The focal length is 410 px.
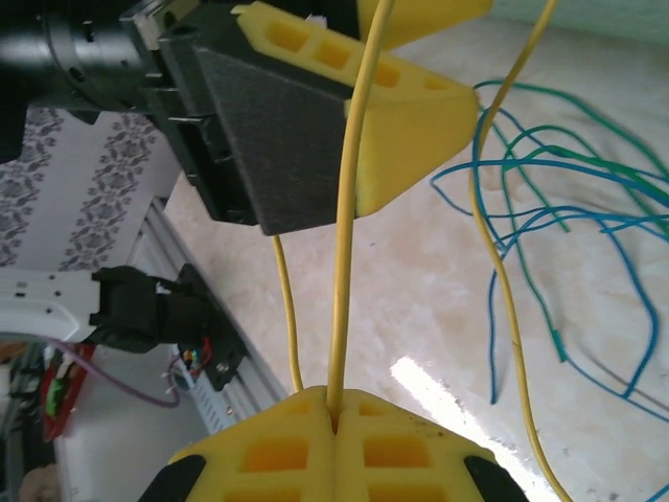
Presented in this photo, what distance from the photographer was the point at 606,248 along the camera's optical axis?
0.814ft

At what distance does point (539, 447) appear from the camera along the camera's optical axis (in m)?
0.249

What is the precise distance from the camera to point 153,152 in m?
0.706

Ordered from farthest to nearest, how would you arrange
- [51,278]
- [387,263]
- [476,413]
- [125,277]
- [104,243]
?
1. [104,243]
2. [125,277]
3. [51,278]
4. [387,263]
5. [476,413]

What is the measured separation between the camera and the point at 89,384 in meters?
0.792

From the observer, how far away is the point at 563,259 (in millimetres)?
263

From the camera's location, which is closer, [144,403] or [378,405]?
[378,405]

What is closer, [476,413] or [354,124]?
[354,124]

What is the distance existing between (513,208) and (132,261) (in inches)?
27.10

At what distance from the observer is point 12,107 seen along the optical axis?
178 mm

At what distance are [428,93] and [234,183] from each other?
67 mm

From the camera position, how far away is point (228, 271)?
20.90 inches

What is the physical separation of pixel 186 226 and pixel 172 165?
0.169m

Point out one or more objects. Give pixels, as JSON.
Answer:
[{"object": "yellow cable", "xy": [345, 209]}]

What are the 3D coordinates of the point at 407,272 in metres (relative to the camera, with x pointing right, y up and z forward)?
(0.060, -0.014, 0.344)

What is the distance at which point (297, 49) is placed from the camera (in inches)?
3.91

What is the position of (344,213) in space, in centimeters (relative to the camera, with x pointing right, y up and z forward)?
(0.2, 0.9, 8.5)

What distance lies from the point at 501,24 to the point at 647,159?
0.161 m
